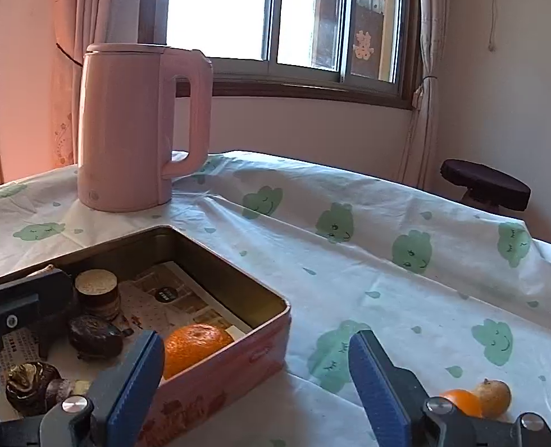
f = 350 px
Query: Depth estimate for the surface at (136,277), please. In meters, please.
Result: 0.281 m.
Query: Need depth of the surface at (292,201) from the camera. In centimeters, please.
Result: 41.8 cm.
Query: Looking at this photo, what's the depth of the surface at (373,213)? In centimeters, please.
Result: 37.8 cm.
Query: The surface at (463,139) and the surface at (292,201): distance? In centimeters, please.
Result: 225.5 cm.
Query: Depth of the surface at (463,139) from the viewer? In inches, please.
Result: 84.7 in.
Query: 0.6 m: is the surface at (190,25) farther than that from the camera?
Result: Yes.
